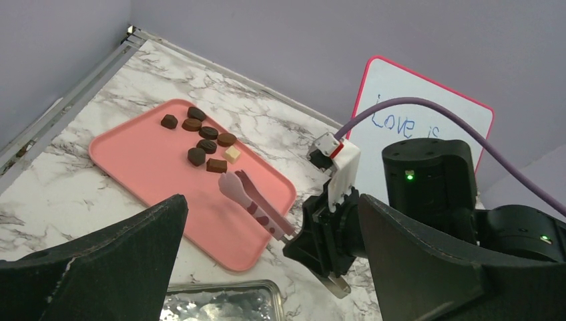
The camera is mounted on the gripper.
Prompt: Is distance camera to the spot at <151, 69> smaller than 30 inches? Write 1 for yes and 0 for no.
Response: 1

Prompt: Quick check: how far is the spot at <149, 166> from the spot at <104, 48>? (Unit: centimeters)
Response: 32.2 centimeters

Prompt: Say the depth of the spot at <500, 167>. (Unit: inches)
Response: 36.5 inches

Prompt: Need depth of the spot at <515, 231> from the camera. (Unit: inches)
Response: 9.0 inches

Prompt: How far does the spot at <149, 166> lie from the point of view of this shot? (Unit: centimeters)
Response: 45.7 centimeters

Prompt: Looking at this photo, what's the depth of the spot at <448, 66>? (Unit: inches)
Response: 27.6 inches

